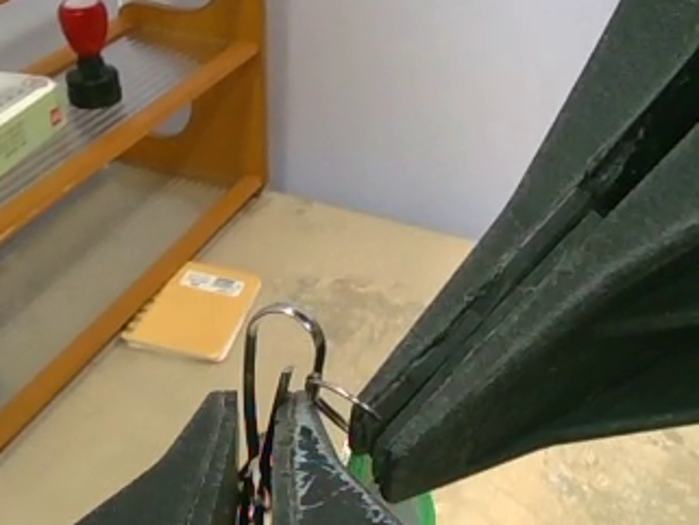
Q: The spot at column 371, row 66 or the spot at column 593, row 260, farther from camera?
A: The spot at column 371, row 66.
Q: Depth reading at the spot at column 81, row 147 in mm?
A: Approx. 598 mm.
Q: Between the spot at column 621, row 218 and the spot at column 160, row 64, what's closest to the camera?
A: The spot at column 621, row 218.
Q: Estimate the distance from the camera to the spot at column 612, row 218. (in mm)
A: Approx. 113 mm.
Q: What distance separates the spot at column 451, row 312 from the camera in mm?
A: Approx. 121 mm.
